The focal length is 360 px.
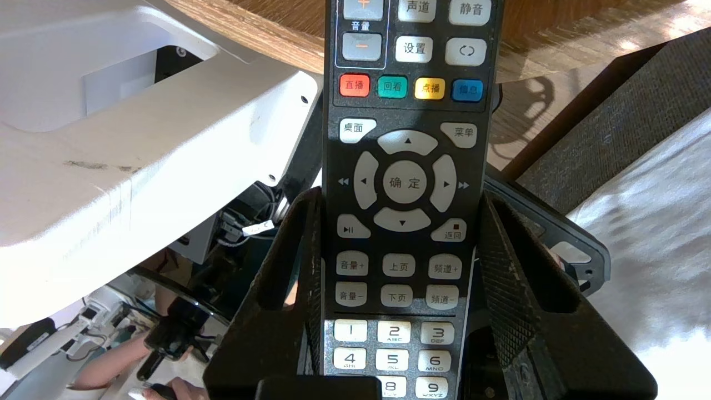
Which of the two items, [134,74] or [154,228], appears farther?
[134,74]

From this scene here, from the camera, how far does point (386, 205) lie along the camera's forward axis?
102 millimetres

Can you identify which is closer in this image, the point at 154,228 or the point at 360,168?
the point at 360,168

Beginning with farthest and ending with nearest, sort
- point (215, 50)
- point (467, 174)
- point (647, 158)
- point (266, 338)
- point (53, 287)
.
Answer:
point (647, 158)
point (215, 50)
point (53, 287)
point (467, 174)
point (266, 338)

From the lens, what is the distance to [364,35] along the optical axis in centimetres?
9.3

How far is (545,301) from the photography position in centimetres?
7.6

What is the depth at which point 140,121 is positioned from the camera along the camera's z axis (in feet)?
0.60

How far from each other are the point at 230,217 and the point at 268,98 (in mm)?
220

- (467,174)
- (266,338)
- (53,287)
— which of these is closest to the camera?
(266,338)

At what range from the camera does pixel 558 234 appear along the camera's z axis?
309 millimetres

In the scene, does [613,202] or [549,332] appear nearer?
[549,332]

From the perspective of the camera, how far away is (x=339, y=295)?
10.8cm

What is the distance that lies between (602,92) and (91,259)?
0.83 metres

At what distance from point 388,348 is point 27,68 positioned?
248 millimetres

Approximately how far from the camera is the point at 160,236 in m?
0.23

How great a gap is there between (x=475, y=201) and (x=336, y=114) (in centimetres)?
4.6

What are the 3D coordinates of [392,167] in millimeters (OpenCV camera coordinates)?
(10, -10, 100)

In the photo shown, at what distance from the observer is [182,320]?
2.910 ft

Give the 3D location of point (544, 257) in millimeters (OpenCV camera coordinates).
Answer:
(43, 13, 83)

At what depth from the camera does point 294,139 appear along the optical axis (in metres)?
0.34

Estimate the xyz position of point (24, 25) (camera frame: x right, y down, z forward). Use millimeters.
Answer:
(-179, -95, 192)

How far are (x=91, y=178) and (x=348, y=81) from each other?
12.8cm
